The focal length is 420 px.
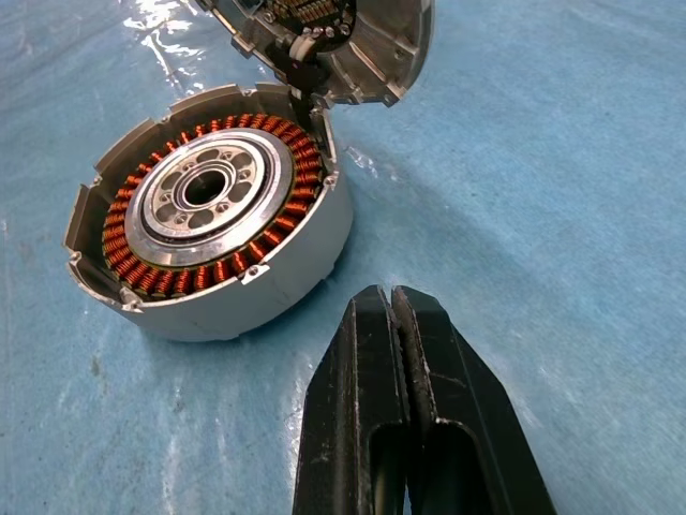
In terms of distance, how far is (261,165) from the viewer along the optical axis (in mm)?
136

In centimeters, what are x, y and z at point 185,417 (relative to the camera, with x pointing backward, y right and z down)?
(-12.6, -4.5, 4.6)

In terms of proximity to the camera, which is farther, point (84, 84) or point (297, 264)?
point (84, 84)

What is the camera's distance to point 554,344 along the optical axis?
114 millimetres

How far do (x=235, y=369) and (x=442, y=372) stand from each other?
82 millimetres

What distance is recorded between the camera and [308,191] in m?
0.130

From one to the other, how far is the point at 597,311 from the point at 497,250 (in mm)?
32

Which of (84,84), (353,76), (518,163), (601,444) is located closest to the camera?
(601,444)

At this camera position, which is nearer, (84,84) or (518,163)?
(518,163)

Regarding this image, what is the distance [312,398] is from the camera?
6.7 cm

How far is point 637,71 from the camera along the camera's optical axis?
157mm

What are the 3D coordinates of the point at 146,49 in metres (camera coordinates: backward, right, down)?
(-0.262, -0.118, -0.132)

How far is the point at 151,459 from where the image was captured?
0.121 metres

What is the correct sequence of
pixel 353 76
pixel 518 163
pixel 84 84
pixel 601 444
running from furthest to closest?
pixel 84 84, pixel 518 163, pixel 353 76, pixel 601 444

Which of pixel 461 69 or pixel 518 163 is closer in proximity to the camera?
pixel 518 163

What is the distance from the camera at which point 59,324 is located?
0.157 meters

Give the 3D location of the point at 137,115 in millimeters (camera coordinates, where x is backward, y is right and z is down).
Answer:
(-222, -105, -77)

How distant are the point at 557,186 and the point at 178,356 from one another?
137mm

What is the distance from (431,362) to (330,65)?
96mm

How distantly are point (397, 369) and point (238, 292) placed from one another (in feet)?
0.195

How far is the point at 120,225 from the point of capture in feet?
0.460

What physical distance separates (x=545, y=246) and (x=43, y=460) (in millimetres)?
166

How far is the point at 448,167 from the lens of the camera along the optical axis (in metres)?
0.153
